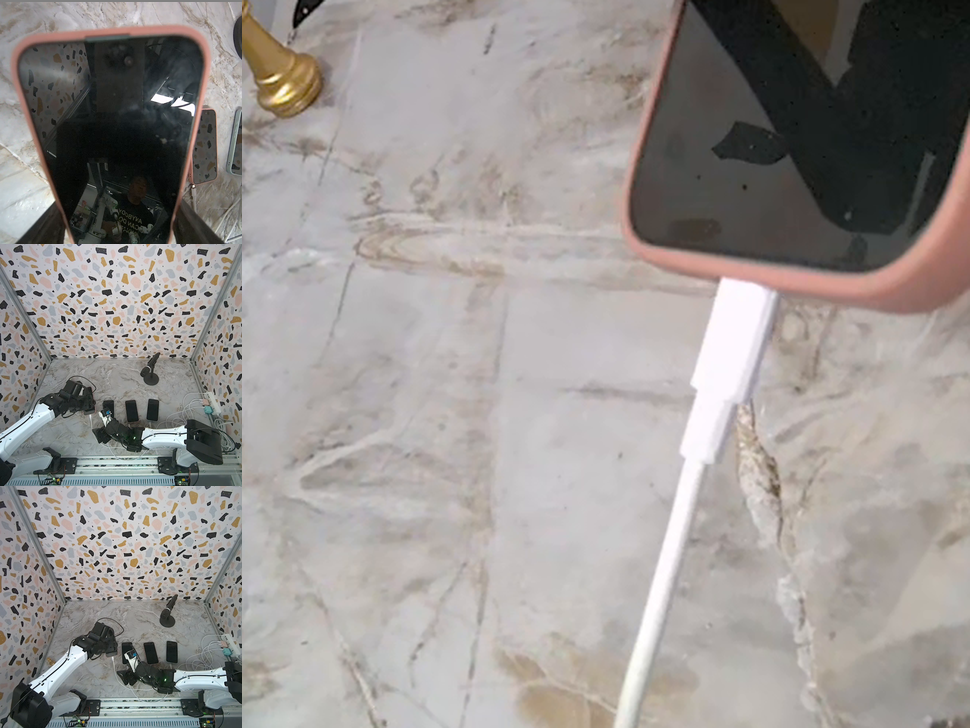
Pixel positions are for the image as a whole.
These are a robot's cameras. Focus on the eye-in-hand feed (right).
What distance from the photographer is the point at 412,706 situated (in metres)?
0.269

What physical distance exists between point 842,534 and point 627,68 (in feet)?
0.665

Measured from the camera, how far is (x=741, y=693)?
0.751 feet

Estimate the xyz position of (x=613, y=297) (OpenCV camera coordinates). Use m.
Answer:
(0.004, -0.019, 0.319)

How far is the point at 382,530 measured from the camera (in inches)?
12.15

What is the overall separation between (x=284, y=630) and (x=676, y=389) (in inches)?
5.40

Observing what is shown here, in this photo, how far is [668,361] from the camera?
11.52 inches

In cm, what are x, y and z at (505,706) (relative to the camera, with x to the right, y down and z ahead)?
(-2.5, 8.4, 25.6)

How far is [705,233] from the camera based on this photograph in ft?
0.458

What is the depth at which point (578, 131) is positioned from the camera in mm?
370

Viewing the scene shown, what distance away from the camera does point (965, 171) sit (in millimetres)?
105

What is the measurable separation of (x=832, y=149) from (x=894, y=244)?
1.8cm

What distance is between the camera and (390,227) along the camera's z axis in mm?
389

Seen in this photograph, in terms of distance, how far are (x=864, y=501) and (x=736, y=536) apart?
0.112 ft

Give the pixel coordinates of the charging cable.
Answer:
[645, 671]
